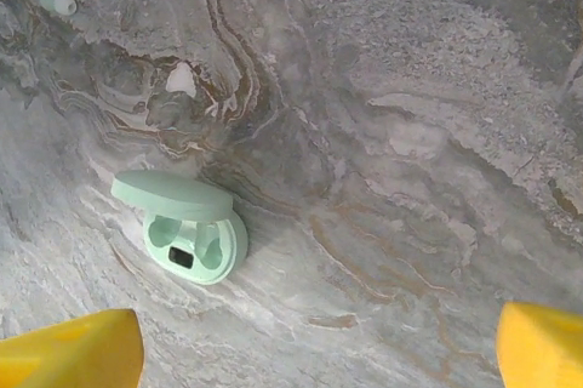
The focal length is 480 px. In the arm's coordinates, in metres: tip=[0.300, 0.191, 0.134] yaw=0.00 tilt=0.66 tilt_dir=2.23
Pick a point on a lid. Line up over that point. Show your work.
Lid: at (173, 197)
Where the gripper would land: (440, 248)
Offset right in the image ≈ -0.099 m
Offset up in the image ≈ 0.024 m
Image right, in the arm's axes = (cos(yaw), sin(yaw)) = (cos(0.00), sin(0.00)) = (1.000, 0.000)
Image up, in the arm's axes = (-sin(yaw), cos(yaw)) = (0.000, 1.000)
Move = offset right × image right + offset up × image up = -0.099 × (1.000, 0.000) + 0.024 × (0.000, 1.000) = (-0.099, 0.024) m
Target = tip + move = (0.300, 0.191) + (-0.099, 0.024) = (0.201, 0.215) m
Distance to move = √((-0.099)² + 0.024²) = 0.102 m
Lined up before the move (within 0.02 m)? 0.102 ≥ 0.02, so no
